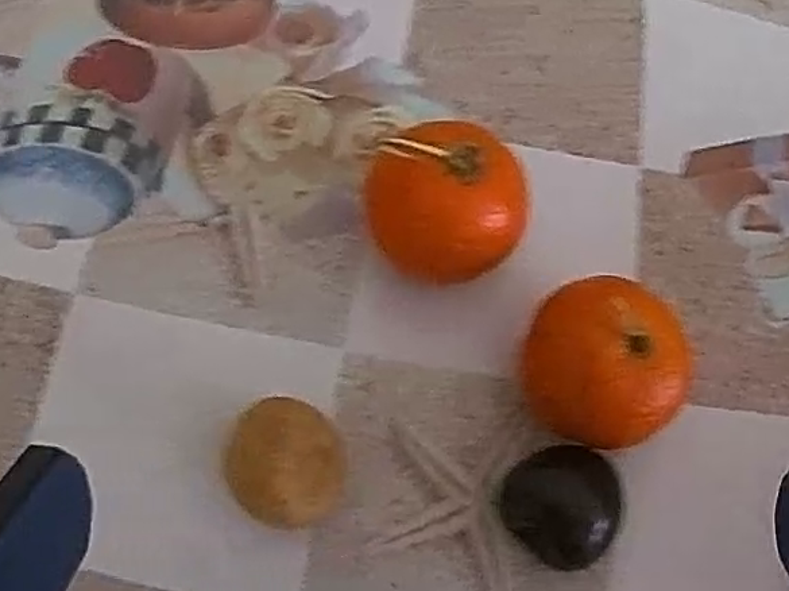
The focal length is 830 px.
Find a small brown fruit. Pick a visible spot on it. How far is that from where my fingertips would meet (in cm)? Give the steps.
Where the fingertips would meet: at (424, 425), depth ≈ 13.1 cm
Small brown fruit: at (287, 451), depth ≈ 15.1 cm
Forward = object depth - fingertip depth = 15.1 - 13.1 = 2.0 cm
Right of the fingertips ≈ -2.6 cm
Down from the fingertips ≈ 1.1 cm
Distance = √(forward² + right² + down²) = √(2.0² + (-2.6)² + 1.1²) = 3.5 cm
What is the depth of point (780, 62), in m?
0.23
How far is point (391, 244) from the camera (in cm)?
17.8
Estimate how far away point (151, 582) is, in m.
0.16
